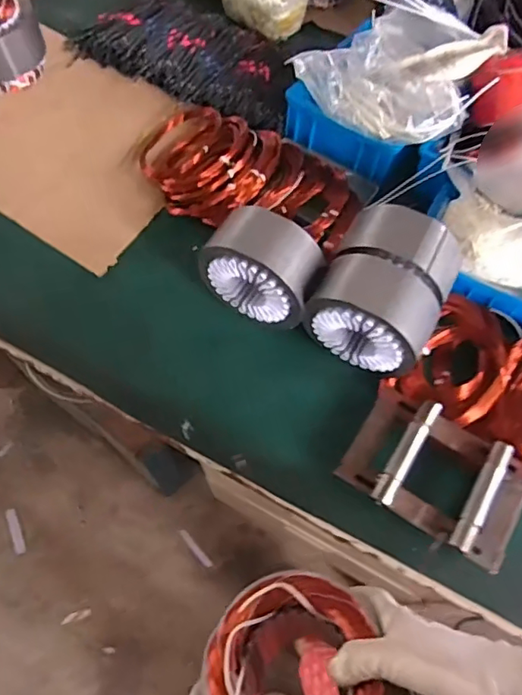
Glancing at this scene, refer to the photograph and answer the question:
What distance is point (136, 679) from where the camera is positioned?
126.6 centimetres

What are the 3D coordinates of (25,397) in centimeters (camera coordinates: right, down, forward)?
(-67.1, 14.2, 154.7)

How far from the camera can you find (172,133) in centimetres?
87.2

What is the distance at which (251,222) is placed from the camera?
66.2cm

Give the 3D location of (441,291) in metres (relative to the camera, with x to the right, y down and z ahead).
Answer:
(0.218, -0.068, 0.654)

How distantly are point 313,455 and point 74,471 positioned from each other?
0.894 metres

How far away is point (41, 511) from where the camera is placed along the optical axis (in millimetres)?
1408

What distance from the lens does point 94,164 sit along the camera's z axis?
878 mm

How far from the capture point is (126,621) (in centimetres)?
130.6

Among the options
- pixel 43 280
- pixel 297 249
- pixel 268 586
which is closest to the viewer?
pixel 268 586

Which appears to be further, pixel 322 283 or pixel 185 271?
pixel 185 271

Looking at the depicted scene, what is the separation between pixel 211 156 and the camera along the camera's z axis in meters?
0.853

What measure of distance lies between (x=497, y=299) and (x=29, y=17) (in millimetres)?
869

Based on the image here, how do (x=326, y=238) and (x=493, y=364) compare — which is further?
(x=326, y=238)

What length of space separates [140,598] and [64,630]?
183mm

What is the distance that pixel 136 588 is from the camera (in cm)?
133.1

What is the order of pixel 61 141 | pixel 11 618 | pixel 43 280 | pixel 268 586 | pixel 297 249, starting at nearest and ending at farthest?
1. pixel 268 586
2. pixel 297 249
3. pixel 43 280
4. pixel 61 141
5. pixel 11 618

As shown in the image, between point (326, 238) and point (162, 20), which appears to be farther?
point (162, 20)

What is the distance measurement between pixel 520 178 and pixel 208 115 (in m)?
0.488

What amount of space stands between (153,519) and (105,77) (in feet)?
3.357

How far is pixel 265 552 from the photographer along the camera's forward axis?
1371 millimetres

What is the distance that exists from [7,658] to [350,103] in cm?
138.9

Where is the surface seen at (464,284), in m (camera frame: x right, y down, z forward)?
(0.281, -0.087, 0.747)
